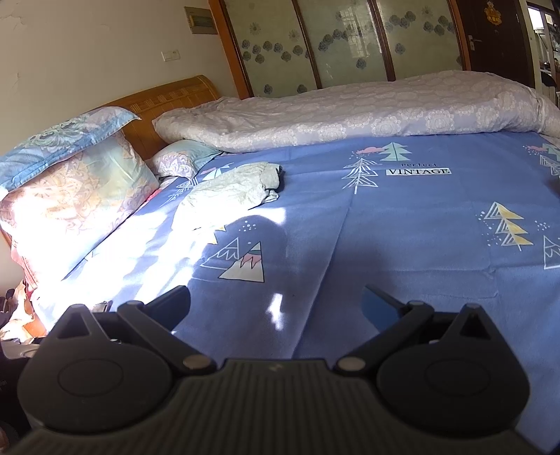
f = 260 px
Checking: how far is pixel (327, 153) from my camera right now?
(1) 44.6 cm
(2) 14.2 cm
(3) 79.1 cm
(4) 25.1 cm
3
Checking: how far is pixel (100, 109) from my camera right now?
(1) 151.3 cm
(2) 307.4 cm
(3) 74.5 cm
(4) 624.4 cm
3
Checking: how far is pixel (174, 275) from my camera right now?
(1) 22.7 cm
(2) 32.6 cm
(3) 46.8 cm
3
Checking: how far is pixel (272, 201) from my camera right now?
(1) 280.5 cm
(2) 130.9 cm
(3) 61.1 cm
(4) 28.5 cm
3
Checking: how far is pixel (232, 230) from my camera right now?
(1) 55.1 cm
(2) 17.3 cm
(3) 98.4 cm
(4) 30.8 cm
1
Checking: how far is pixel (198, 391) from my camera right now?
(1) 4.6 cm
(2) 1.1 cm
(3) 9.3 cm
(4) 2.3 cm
1
